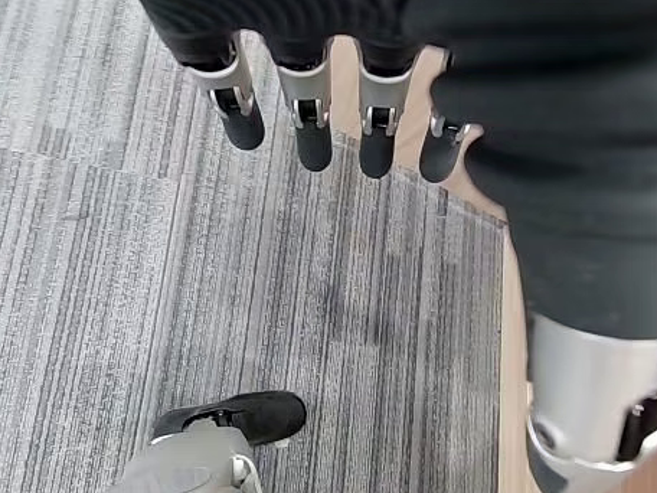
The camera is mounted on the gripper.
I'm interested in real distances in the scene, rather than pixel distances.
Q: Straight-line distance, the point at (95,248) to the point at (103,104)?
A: 0.189m.
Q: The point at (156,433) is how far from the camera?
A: 0.538m.
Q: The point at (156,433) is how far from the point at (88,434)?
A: 0.074m.
